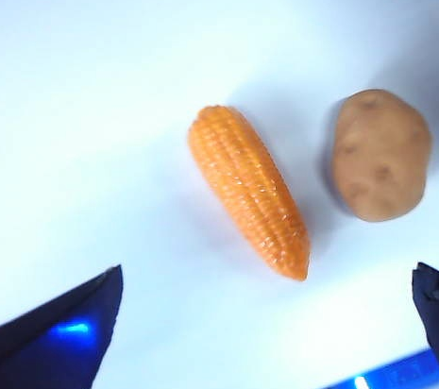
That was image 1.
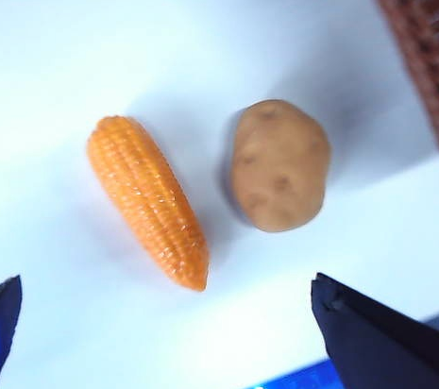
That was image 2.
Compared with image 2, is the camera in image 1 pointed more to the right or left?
left
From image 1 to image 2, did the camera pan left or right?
right
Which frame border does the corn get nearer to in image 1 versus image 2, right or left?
right
